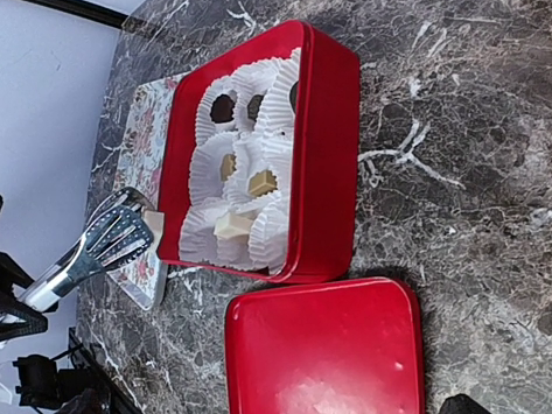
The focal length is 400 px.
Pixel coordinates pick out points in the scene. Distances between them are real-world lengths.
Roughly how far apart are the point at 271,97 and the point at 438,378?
9.54 inches

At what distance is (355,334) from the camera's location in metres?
0.257

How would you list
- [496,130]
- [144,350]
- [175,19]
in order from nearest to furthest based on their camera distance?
[496,130]
[144,350]
[175,19]

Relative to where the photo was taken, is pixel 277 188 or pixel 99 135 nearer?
pixel 277 188

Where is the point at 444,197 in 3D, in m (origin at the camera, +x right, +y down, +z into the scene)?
(0.101, -0.006, 0.227)

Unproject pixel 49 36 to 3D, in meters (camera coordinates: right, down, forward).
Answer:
(-0.496, -0.381, 0.732)

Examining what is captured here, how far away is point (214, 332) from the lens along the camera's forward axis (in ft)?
1.238

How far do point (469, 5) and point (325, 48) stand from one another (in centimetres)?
10.6

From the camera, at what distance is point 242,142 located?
34.7cm

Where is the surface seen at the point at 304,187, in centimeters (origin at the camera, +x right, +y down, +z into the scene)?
(1.7, -1.2, 24.2)

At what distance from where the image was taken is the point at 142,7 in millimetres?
716

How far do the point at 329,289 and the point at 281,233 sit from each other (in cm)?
5.5

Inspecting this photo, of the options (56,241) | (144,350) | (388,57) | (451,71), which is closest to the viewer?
(451,71)

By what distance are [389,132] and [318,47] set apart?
75mm

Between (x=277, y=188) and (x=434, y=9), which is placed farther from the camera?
(x=277, y=188)

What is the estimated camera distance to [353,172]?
274mm

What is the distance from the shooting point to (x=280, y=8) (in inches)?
14.61

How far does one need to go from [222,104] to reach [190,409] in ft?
1.070

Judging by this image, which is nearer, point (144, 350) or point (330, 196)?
point (330, 196)

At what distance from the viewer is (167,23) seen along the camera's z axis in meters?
0.589

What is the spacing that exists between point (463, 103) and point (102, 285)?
2.044 ft

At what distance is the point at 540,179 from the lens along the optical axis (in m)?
0.183

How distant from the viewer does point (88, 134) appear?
0.797 metres
